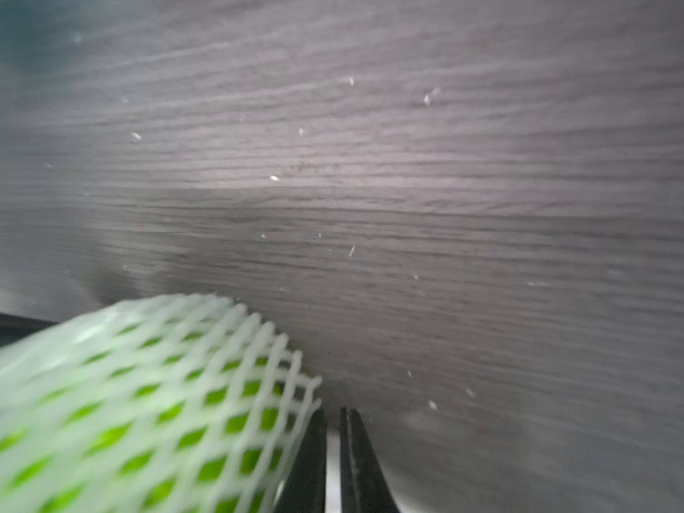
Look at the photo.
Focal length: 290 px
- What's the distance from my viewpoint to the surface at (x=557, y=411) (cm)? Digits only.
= 7.7
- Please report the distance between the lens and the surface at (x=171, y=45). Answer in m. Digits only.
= 0.108
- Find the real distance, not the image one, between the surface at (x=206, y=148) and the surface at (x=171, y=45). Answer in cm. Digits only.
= 3.9
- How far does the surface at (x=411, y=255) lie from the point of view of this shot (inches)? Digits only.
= 3.4
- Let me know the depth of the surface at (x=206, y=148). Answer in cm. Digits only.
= 10.6
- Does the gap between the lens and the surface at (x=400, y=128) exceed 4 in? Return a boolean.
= false
